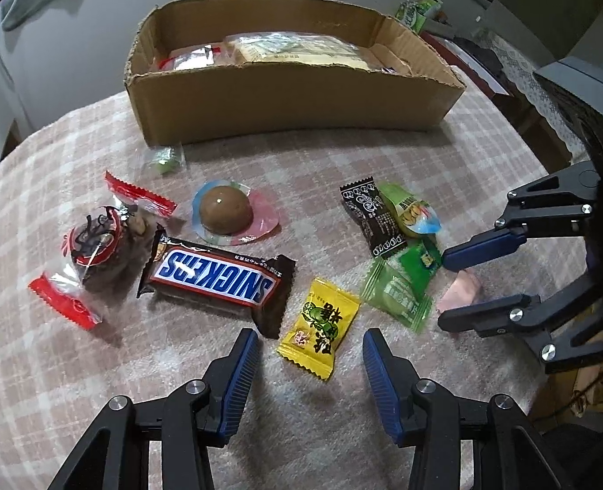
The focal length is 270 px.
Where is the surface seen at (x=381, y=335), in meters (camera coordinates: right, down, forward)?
(0.034, 0.039, 0.109)

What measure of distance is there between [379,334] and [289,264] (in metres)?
0.059

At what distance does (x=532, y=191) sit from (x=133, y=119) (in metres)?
0.297

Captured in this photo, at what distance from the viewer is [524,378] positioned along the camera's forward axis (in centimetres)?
14.3

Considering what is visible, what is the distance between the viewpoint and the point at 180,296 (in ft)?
0.388

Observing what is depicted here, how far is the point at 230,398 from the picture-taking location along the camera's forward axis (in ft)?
0.243

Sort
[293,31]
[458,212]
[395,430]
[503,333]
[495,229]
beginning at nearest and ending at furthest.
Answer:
[395,430] → [503,333] → [495,229] → [458,212] → [293,31]

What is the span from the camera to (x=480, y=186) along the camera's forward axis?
0.708ft

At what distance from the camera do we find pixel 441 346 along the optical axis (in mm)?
143

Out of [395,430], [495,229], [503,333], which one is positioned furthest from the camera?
[495,229]

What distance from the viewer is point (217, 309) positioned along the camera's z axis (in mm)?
131

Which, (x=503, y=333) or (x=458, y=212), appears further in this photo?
(x=458, y=212)

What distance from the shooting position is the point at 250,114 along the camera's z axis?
6.32 inches

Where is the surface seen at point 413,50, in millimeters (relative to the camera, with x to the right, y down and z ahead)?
(117, -213, 219)

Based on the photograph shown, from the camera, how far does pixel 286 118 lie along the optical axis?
175 mm

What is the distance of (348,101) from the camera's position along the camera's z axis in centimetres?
16.9

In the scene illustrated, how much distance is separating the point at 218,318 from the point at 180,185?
8.6 centimetres

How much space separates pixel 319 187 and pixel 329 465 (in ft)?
0.543

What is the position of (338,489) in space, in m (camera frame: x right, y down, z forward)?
(0.018, 0.128, 0.099)

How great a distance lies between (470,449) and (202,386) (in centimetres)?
17.4

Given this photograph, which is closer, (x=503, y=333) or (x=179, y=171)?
(x=503, y=333)
